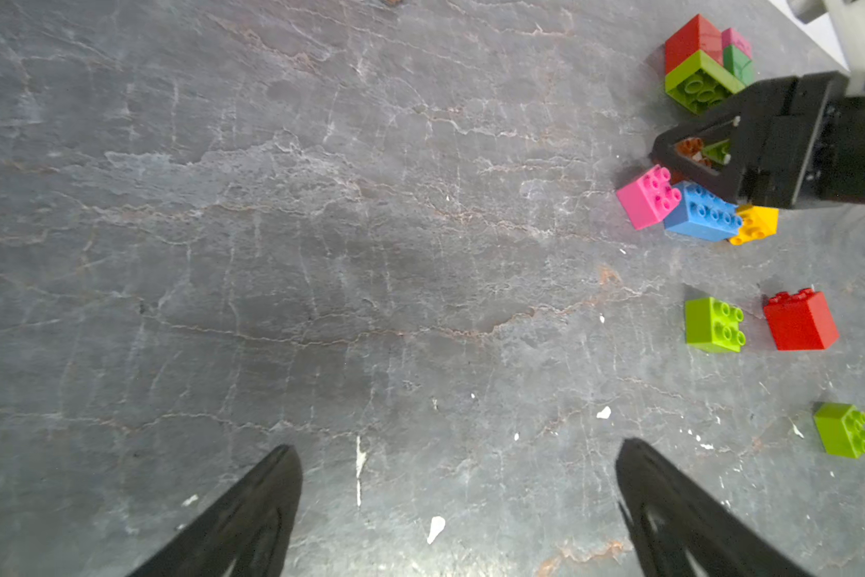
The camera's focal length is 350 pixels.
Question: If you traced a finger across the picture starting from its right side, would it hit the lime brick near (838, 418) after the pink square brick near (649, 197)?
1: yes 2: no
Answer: 2

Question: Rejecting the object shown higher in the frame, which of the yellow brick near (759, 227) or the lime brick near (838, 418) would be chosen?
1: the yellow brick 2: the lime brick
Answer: 2

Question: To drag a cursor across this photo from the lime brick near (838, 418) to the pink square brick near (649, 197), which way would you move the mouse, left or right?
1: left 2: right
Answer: 1

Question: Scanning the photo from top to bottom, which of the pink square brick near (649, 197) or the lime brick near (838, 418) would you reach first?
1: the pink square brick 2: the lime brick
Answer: 1

